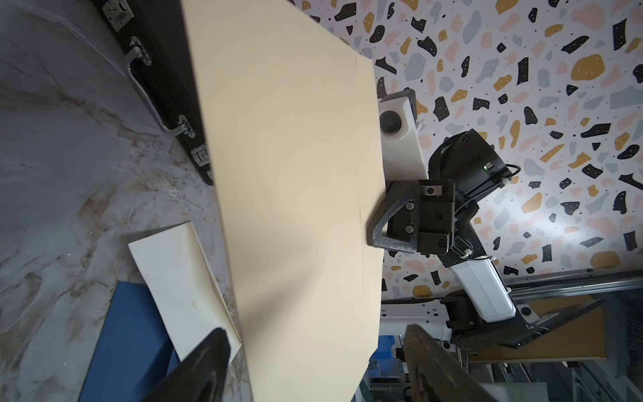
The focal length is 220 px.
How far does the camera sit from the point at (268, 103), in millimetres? About 73 millimetres.
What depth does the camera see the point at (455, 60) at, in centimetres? About 57.7 centimetres.
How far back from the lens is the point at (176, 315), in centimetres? About 29.5 centimetres.
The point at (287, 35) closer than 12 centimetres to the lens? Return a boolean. True
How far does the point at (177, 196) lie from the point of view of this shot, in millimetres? About 355 millimetres.
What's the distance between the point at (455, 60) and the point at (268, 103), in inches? About 27.7 inches.
